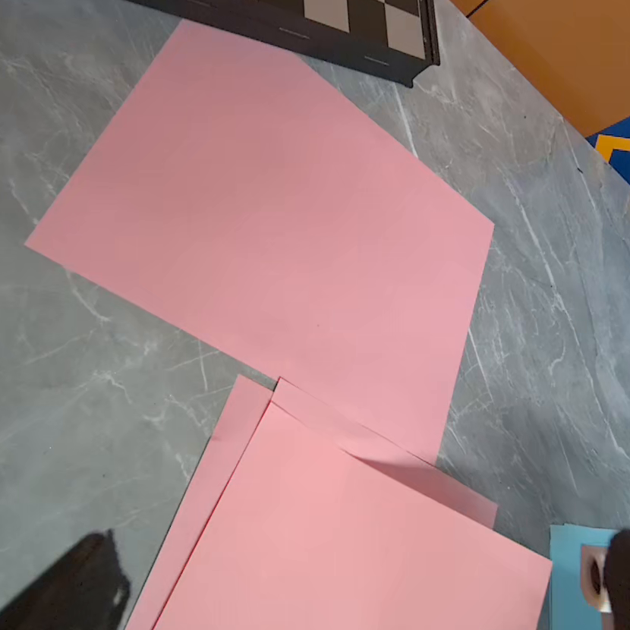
Tell me if the pink paper at (247,210) would slide into a 0.4 metres opening without touching the sides.
Answer:
yep
What would the pink paper at (247,210) measure tip to tip?
Answer:
0.293 metres, roughly.
How far back from the lens is the pink sheet at (363,444)?
Answer:
Roughly 0.349 metres.
